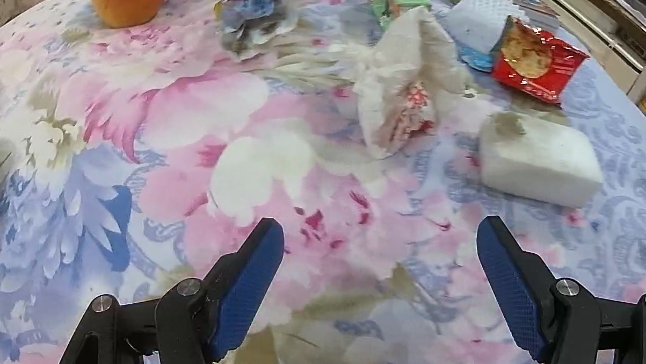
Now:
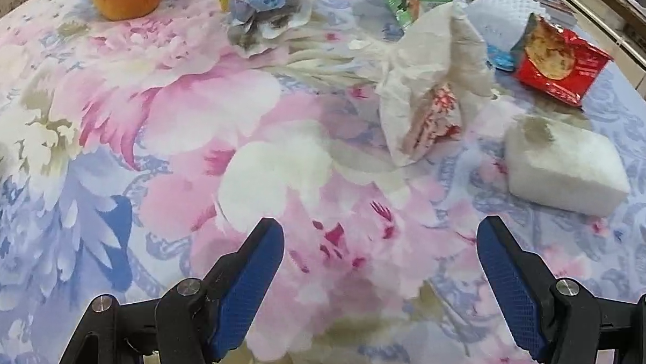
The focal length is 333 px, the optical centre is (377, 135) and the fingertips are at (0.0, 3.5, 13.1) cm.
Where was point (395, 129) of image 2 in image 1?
[370, 123]
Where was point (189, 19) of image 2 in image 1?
[185, 27]
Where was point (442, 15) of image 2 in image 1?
[411, 18]
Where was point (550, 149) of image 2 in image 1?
[521, 141]
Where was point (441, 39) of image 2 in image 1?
[410, 40]
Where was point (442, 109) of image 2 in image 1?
[415, 106]
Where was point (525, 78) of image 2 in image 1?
[502, 77]
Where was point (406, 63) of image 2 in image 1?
[380, 63]
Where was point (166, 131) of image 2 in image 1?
[164, 129]
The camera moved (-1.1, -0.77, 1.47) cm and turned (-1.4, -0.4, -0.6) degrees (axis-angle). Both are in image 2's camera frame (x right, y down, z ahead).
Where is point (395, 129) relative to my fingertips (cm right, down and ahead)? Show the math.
Match in image 1: (370, 123)
Lens distortion: small
Without the rotation = (370, 123) rotated by (1.4, 0.4, 0.6) degrees = (372, 115)
Shift in x = 372 - 395 = -23 px
Pixels from centre = 372 - 377 = -5 px
Depth = (focal length * move right - pixels from centre * move ahead) / shift = (333 * (-1.1) - (-5) * 1.47) / (-23) = (-366.3 - (-7.35)) / (-23) = -358.95 / (-23) = 15.6 cm
Right of the camera = (x - centre x) * depth / focal length = (395 - 377) * 15.6 / 333 = 0.8 cm
Down from the camera = (y - centre y) * depth / focal length = (129 - 135) * 15.6 / 333 = -0.3 cm
From the fingertips = (right, down, depth) - fingertips = (0.8, -0.3, 15.6) - (0.0, 3.5, 13.1) = (0.8, -3.8, 2.5) cm
Would the fingertips close on that exact spot? no
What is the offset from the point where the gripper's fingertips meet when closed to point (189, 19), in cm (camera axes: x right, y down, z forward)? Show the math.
Match in image 1: (185, 27)
Lens distortion: too large to triangulate
Depth by eye ~ 23.2 cm
Right of the camera ~ -15.6 cm
Down from the camera ~ -9.6 cm
From the fingertips = (right, down, depth) - fingertips = (-15.6, -9.6, 23.2) - (0.0, 3.5, 13.1) = (-15.6, -13.1, 10.1) cm
Would the fingertips close on that exact spot? no
